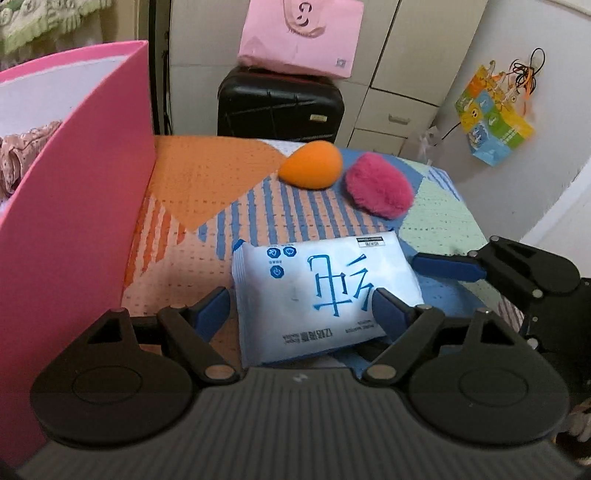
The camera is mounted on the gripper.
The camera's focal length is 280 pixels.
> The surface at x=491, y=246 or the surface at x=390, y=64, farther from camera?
surface at x=390, y=64
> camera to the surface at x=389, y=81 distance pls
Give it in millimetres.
865
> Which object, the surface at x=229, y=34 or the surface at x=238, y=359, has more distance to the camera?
surface at x=229, y=34
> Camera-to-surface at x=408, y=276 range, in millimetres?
173
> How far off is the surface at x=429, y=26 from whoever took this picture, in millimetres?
678
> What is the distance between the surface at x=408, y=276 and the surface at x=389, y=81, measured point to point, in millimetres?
929
